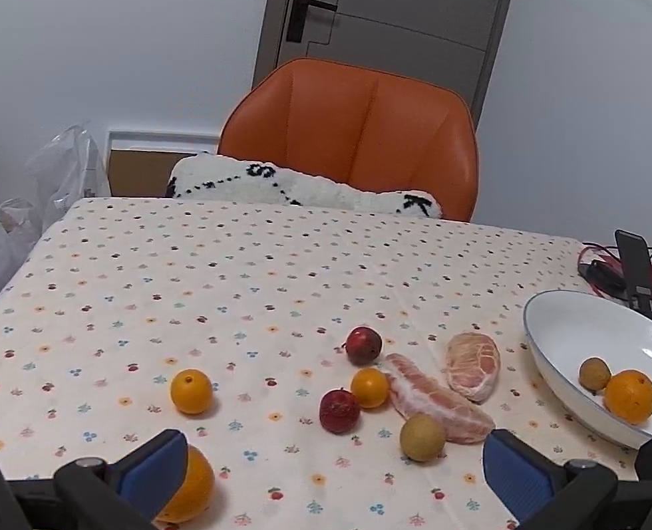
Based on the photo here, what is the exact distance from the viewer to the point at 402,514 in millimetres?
233

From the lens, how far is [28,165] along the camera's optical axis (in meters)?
1.373

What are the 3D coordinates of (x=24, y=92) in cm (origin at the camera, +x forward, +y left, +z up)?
(147.3, 108.0, 65.3)

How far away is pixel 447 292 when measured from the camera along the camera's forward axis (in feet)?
1.551

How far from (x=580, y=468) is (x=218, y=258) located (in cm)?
39.2

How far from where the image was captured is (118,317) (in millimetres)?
341

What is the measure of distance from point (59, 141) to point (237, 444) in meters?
1.456

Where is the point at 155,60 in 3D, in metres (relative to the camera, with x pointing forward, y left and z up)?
(1.558, 0.592, 0.727)

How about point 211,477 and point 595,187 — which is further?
point 595,187

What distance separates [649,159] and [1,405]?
4.571 feet

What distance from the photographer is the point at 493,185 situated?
1799 millimetres

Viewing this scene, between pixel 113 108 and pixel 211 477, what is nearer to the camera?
pixel 211 477

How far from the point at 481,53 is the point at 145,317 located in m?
1.842

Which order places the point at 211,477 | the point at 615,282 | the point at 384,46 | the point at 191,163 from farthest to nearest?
the point at 384,46, the point at 191,163, the point at 615,282, the point at 211,477

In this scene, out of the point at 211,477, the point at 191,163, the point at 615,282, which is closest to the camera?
the point at 211,477

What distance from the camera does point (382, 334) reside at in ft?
1.265

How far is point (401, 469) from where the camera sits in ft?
0.861

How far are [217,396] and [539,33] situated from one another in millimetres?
1737

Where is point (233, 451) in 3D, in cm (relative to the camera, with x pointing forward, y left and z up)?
(25.3, 5.1, -10.1)

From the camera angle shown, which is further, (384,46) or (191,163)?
(384,46)

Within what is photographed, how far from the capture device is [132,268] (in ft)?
1.338

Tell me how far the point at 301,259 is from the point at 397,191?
0.488 m

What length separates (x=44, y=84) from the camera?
58.37 inches
